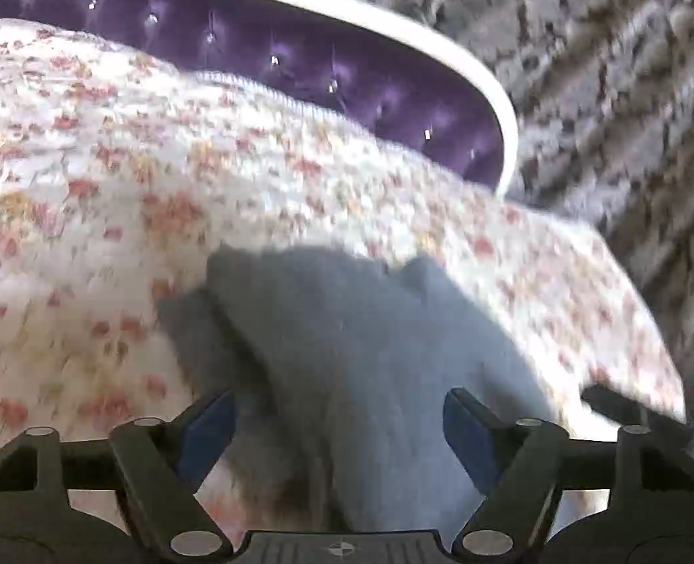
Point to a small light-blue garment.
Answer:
[346,347]

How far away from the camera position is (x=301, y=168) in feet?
1.62

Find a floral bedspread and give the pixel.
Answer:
[15,161]

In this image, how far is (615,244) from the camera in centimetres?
92.0

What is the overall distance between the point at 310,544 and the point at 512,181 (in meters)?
0.93

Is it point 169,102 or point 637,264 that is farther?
point 637,264

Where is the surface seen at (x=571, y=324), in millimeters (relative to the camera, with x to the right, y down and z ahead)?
(266, 50, 541)

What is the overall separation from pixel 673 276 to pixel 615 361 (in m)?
0.42

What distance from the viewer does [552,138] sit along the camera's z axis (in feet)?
2.74

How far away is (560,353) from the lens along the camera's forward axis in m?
0.47

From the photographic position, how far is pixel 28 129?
296mm

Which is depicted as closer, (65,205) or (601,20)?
(65,205)

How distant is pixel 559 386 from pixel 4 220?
44.8 cm

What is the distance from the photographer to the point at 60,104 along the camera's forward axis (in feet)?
1.14

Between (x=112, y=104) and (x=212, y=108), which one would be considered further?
(x=212, y=108)

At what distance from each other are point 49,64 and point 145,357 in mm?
369

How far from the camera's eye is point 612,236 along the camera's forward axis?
92.5 centimetres

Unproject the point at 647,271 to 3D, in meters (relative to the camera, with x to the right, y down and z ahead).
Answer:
(0.597, -0.023, 0.853)

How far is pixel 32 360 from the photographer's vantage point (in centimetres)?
18.1
